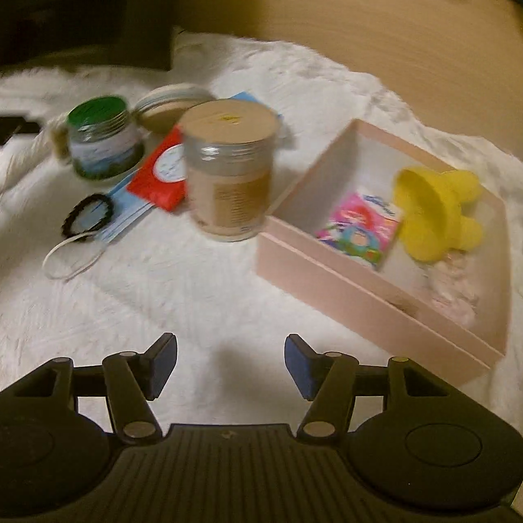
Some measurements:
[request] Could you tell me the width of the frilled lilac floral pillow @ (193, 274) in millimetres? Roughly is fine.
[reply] No frilled lilac floral pillow in view, so I can't say.
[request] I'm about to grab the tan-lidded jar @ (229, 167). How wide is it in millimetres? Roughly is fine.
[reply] The tan-lidded jar @ (229, 167): about 70 millimeters.
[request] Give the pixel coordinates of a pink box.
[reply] (368, 302)
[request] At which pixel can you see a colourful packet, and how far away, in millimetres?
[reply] (360, 229), 267 millimeters
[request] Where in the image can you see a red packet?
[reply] (160, 171)
